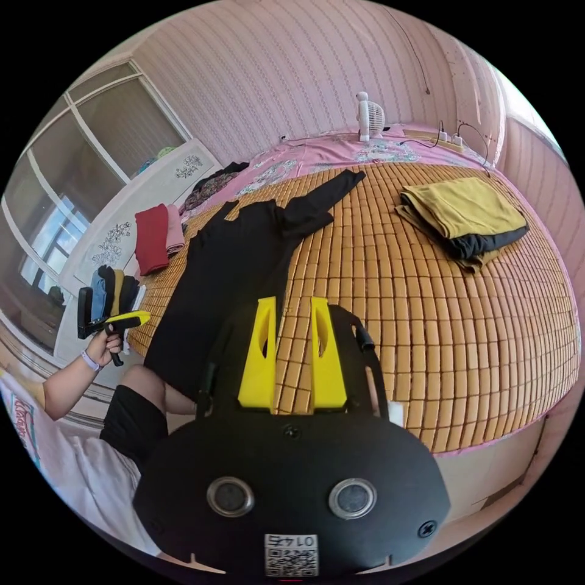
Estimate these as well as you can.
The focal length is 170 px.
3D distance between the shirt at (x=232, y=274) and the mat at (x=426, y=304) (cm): 40.4
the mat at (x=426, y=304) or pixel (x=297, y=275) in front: mat at (x=426, y=304)
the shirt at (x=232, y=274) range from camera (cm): 40.1
